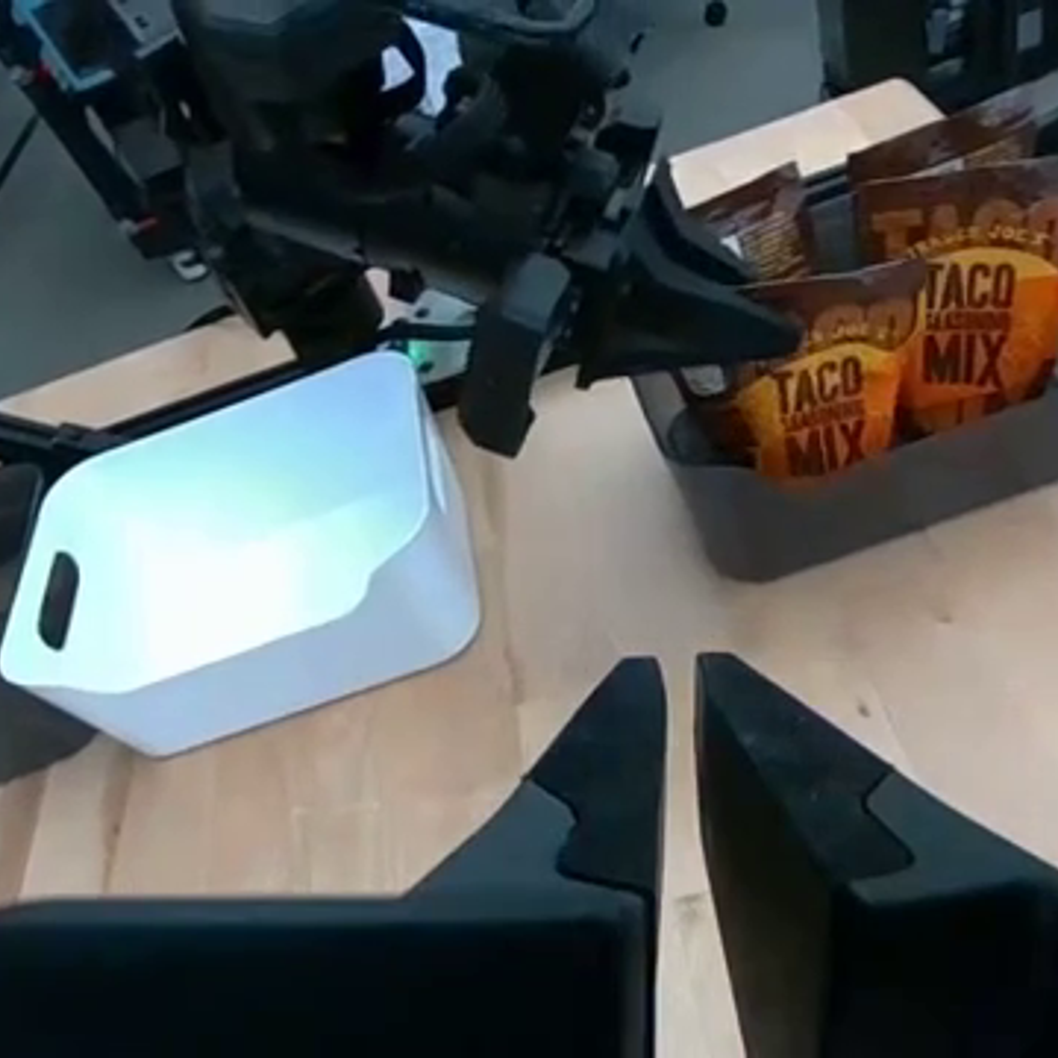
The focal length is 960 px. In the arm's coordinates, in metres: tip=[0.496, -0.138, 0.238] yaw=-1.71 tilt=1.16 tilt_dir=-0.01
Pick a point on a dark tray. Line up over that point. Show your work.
Dark tray: at (780, 527)
Spot straight below the gripper: below the picture
Error right in the picture ≈ 0.015 m
Error up in the picture ≈ 0.208 m
Picture right, in the arm's axes = (cos(yaw), sin(yaw)) = (cos(-1.71), sin(-1.71)) = (-0.139, -0.990)
Picture up, in the arm's axes = (-sin(yaw), cos(yaw)) = (0.990, -0.139)
Move = error right × picture right + error up × picture up = 0.015 × (-0.139, -0.990) + 0.208 × (0.990, -0.139) = (0.204, -0.044) m
New position = tip + move = (0.496, -0.138) + (0.204, -0.044) = (0.700, -0.182) m
Distance to move = √(0.204² + (-0.044)²) = 0.209 m
Already lined up (within 0.02 m)? 0.209 ≥ 0.02, so no
